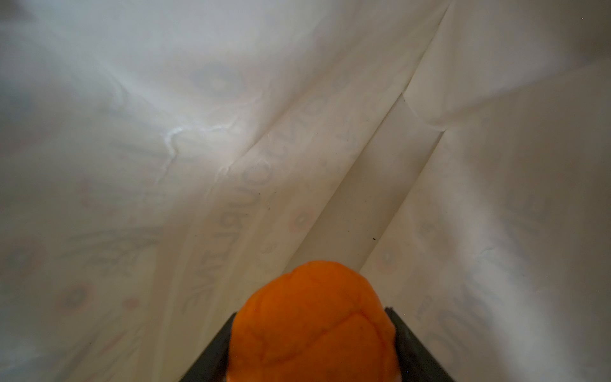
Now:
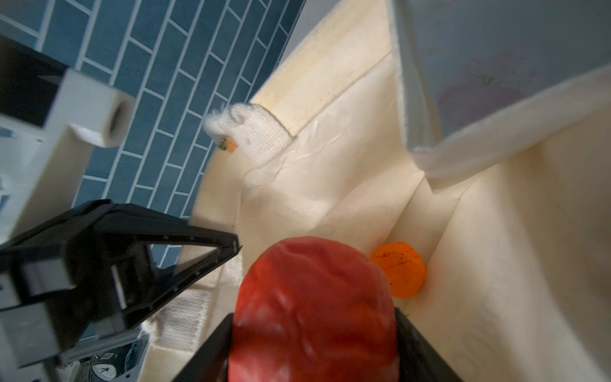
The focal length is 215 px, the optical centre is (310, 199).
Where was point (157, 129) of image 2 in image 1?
out of view
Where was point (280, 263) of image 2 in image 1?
moved
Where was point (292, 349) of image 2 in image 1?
moved
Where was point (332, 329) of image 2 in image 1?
moved
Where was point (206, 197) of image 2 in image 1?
moved
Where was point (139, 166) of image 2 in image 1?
out of view
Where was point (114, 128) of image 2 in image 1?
moved
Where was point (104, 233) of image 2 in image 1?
moved
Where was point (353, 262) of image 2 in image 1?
moved
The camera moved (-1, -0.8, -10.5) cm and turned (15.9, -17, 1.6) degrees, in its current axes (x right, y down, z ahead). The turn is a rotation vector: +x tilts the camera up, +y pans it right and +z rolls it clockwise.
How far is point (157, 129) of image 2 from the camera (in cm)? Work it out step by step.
Match in image 1: out of view, so can't triangulate
Estimated depth ~ 46.5 cm
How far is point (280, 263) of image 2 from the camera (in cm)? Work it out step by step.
Match in image 1: it moved, so can't triangulate
Estimated depth ~ 7.6 cm
